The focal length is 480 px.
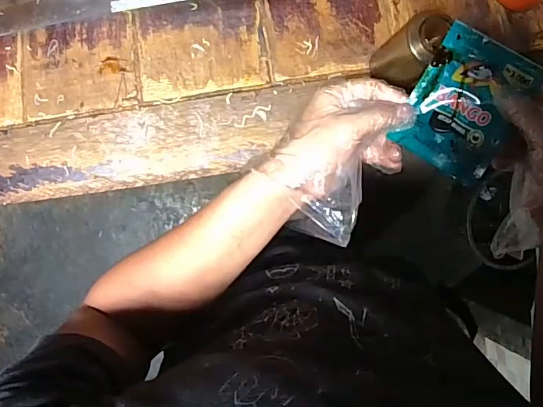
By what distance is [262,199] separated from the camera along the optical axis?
0.39 metres

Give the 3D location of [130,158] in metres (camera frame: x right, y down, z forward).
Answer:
(-0.164, -0.047, 0.539)

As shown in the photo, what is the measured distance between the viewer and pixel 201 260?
1.270ft

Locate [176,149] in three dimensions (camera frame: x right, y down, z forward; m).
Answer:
(-0.108, -0.058, 0.539)

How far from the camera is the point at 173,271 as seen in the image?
38.4cm

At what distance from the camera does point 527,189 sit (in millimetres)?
338

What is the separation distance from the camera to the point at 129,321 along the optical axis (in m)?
0.37

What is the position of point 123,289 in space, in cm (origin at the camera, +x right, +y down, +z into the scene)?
(-12.1, 7.4, 37.9)

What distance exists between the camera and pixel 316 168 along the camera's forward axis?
15.01 inches

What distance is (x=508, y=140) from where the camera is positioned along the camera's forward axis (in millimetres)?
358

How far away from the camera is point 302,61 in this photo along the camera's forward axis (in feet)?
1.76

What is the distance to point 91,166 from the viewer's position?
21.16 inches
